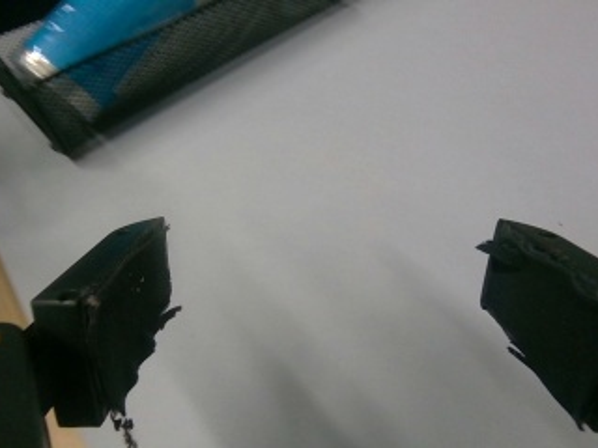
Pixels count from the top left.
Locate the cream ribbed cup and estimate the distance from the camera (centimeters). Cream ribbed cup not found.
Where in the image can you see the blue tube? [103, 28]
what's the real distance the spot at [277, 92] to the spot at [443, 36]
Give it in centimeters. 15.2 cm.
